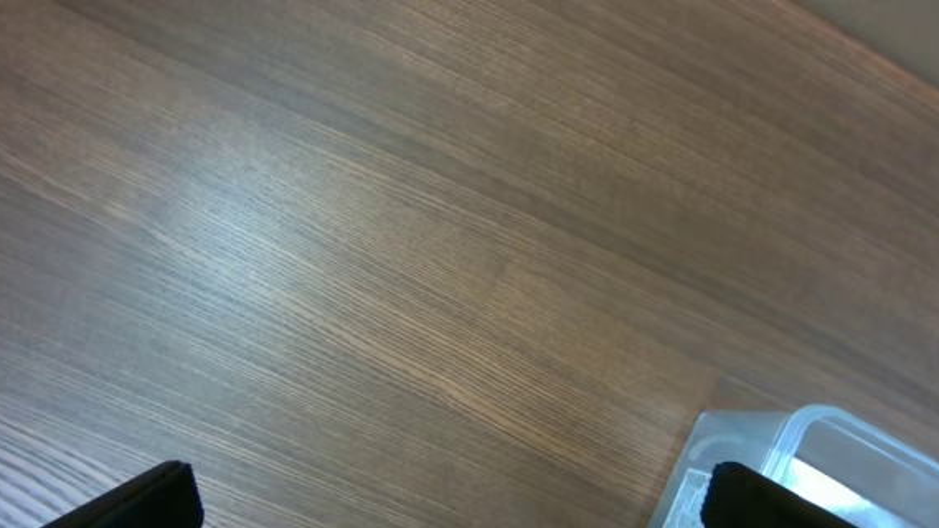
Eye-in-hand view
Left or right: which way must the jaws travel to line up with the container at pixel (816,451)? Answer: Easy: right.
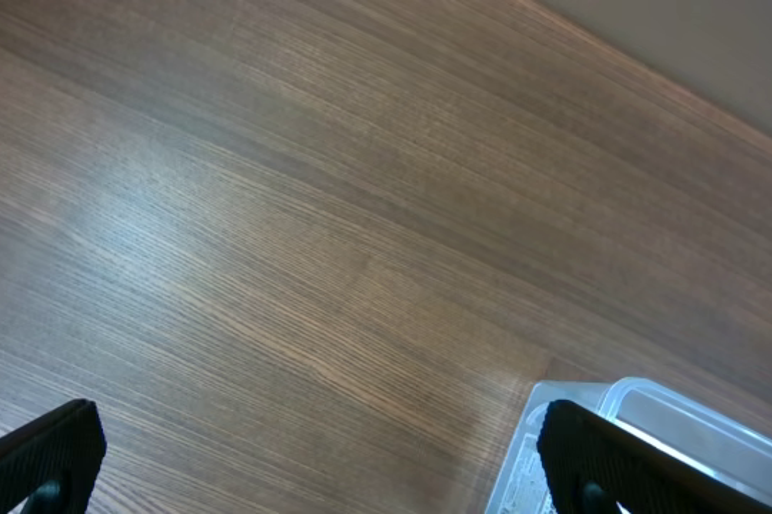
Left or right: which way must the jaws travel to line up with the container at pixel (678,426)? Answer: Easy: right.
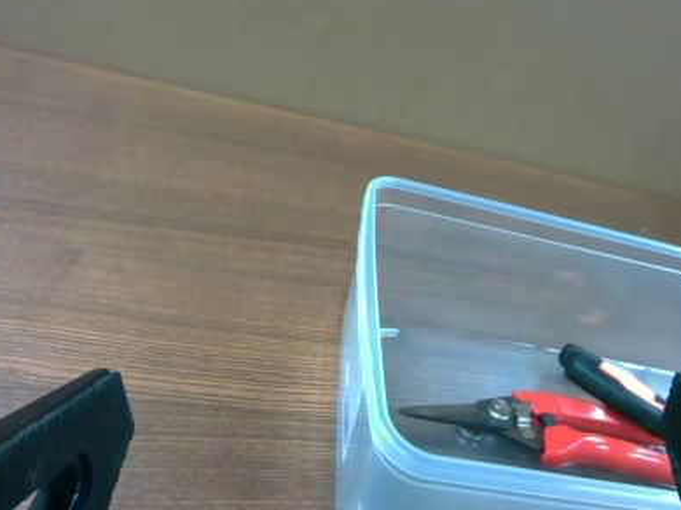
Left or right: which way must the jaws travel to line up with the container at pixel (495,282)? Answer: Easy: right.
